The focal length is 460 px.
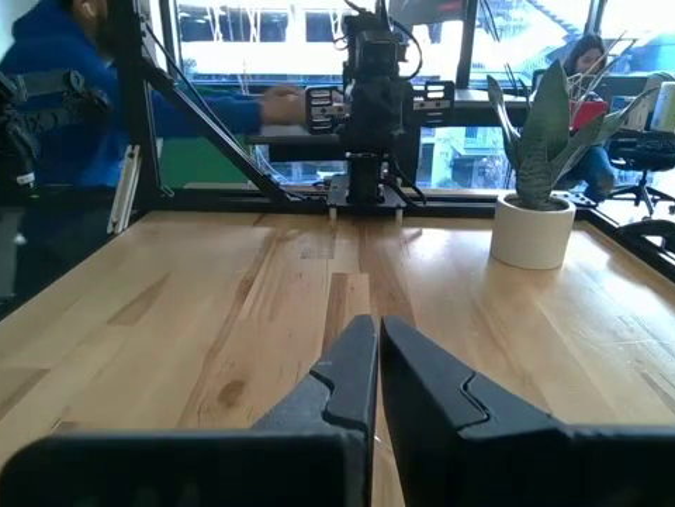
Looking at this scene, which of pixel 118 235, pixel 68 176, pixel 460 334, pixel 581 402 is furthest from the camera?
pixel 68 176

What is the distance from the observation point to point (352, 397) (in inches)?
2.59

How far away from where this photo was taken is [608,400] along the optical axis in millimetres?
348

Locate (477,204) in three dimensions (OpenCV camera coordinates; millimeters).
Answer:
(238, -82, 772)

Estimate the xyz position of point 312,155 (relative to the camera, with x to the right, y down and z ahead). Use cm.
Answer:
(-6.2, -24.8, 116.1)

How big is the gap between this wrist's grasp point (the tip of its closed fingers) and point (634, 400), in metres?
0.339

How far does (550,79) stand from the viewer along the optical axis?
0.492 m

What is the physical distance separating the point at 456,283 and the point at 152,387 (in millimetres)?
343

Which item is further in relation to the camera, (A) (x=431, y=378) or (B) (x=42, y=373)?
(B) (x=42, y=373)

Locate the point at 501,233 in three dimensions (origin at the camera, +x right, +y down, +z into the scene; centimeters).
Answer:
(21.5, -2.7, 59.4)

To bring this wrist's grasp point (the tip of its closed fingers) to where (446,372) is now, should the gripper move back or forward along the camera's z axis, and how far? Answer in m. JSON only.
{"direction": "back", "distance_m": 0.034}

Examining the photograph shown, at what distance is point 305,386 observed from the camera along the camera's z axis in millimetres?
69

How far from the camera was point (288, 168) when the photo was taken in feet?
3.941

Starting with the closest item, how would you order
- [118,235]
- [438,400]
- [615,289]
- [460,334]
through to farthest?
[438,400] → [460,334] → [615,289] → [118,235]

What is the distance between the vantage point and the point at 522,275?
0.558 m

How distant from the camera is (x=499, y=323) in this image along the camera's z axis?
45.6 centimetres

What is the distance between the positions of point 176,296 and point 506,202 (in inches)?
16.99

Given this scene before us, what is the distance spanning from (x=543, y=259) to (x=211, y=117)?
542 millimetres

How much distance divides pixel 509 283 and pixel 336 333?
23.2 centimetres

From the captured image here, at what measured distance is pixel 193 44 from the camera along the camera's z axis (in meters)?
3.217

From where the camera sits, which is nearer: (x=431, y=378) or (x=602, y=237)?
(x=431, y=378)

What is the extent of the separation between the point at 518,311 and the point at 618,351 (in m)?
0.098

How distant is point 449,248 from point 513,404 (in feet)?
1.933

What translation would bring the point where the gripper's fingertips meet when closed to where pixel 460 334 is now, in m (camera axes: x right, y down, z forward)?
(0.106, 0.058, 0.327)

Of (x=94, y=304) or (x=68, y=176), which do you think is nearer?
(x=94, y=304)

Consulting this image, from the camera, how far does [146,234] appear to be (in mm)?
672

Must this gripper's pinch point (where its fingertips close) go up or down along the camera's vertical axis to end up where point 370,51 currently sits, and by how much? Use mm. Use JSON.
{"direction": "up", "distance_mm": 267}
